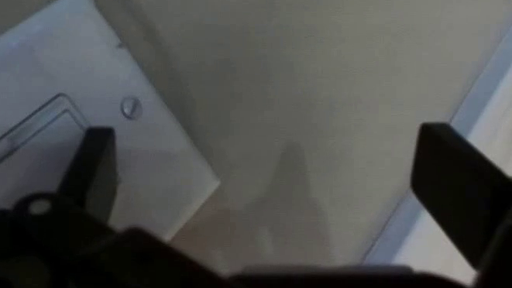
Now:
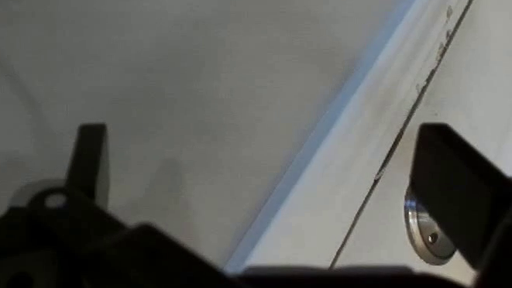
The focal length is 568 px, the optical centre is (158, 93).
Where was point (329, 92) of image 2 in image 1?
[510, 11]
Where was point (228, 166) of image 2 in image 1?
[411, 73]
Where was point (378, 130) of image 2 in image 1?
out of view
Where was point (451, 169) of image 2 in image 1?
on the gripper
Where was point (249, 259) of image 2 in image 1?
hidden
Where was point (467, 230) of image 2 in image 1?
on the gripper
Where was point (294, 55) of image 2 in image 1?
out of view
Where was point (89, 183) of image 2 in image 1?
on the gripper
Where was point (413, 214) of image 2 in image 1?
out of view
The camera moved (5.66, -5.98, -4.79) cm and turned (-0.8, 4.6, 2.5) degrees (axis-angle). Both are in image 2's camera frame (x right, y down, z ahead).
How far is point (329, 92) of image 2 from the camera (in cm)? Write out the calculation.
Match in image 1: (510, 11)
Lens distortion: small
Corrected for the turn = (510, 11) rotated by (0.8, -4.6, -2.5) degrees = (447, -7)
Parallax in x = 447 - 329 = 118 px
Pixels from centre = 447 - 158 = 289 px
Depth = (focal length × move right - pixels from centre × move ahead) / parallax = (568 × 5.66 - 289 × (-4.79)) / 118 = (3214.88 - (-1384.31)) / 118 = 4599.19 / 118 = 39.0 cm
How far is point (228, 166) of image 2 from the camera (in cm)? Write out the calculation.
Match in image 1: (411, 73)
Lens distortion: small
Corrected for the turn = (411, 73) rotated by (0.8, -4.6, -2.5) degrees = (357, 56)
Parallax in x = 357 - 228 = 129 px
Pixels from centre = 357 - 158 = 199 px
Depth = (focal length × move right - pixels from centre × move ahead) / parallax = (568 × 5.66 - 199 × (-4.79)) / 129 = (3214.88 - (-953.21)) / 129 = 4168.09 / 129 = 32.3 cm
